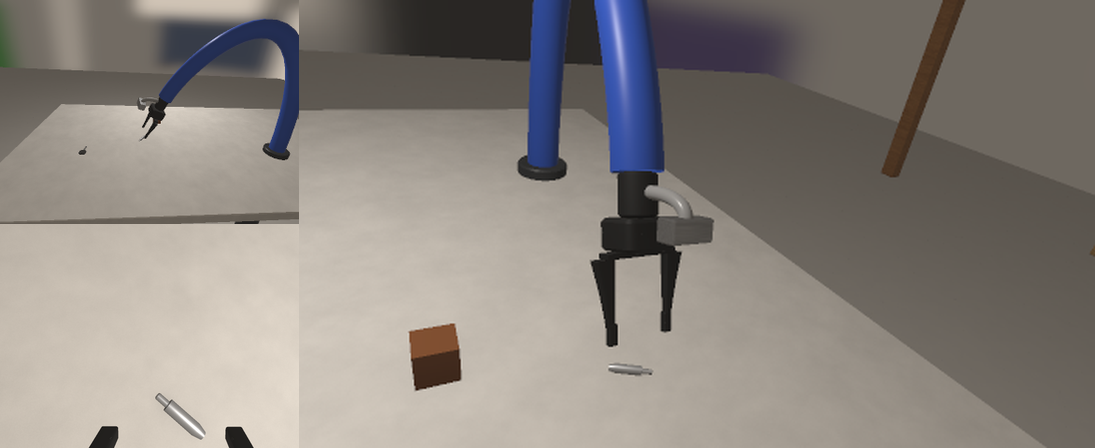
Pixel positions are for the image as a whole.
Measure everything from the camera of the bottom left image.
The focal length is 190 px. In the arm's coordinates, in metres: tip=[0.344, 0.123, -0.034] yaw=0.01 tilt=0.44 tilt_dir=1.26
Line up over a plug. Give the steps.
Plug: at (181, 417)
Spot straight below the gripper: (164, 421)
Offset right in the image ≈ 0.011 m
Offset up in the image ≈ 0.005 m
Image right, in the arm's axes = (cos(yaw), sin(yaw)) = (cos(0.01), sin(0.01)) = (1.000, 0.010)
Image up, in the arm's axes = (-sin(yaw), cos(yaw)) = (-0.010, 1.000)
Move = offset right × image right + offset up × image up = 0.011 × (1.000, 0.010) + 0.005 × (-0.010, 1.000) = (0.011, 0.005) m
Target = tip + move = (0.344, 0.123) + (0.011, 0.005) = (0.355, 0.128) m
Distance to move = √(0.011² + 0.005²) = 0.012 m
Lined up before the move (within 0.02 m)? 0.012 < 0.02, so yes
